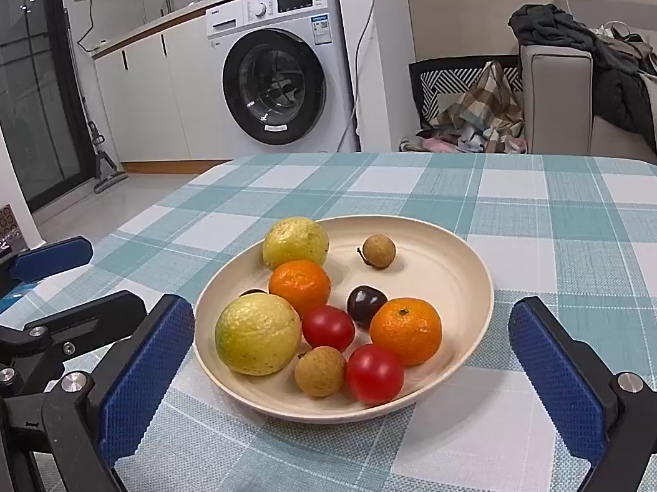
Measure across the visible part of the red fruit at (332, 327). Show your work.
Actual size ≈ 3.2 cm
Opposite edges: (302, 323), (355, 331)
Size in the image = √((355 − 302)² + (331 − 323)²) = 54 px
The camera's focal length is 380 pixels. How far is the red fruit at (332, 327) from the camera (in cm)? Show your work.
Distance from the camera = focal length × actual size ÷ size in the image = 380 × 3.2 ÷ 54 = 22.5 cm
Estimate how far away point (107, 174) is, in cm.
226.9
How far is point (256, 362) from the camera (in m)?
0.193
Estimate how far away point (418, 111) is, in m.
1.893
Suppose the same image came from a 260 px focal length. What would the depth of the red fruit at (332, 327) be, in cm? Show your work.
Distance from the camera = focal length × actual size ÷ size in the image = 260 × 3.2 ÷ 54 = 15.4 cm
